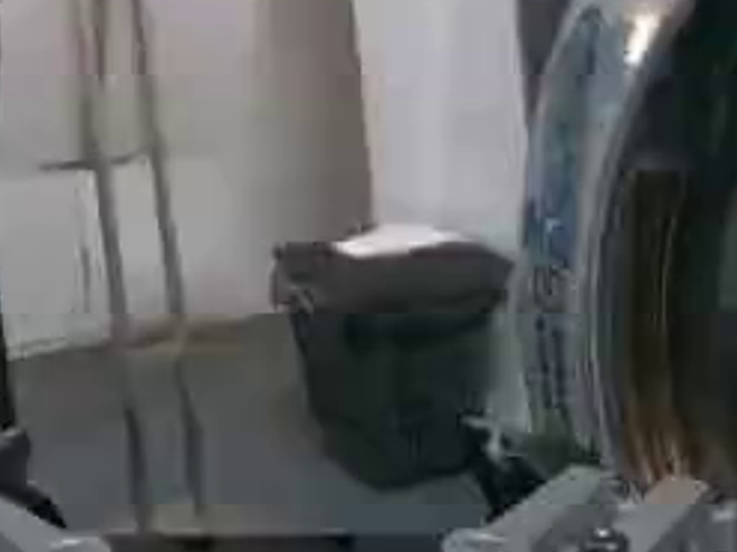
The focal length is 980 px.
which is deeper point <64, 7> or the dark bin located at <386, 347> The dark bin located at <386, 347>.
which is deeper point <159, 22> or point <79, 335> Point <79, 335>.
which is deeper point <541, 25> or point <216, 517> Point <216, 517>.
Distance of point <46, 28> from the lens in m? 1.42 m.
Report the depth value at point <93, 13>. (in m) 1.47 m.
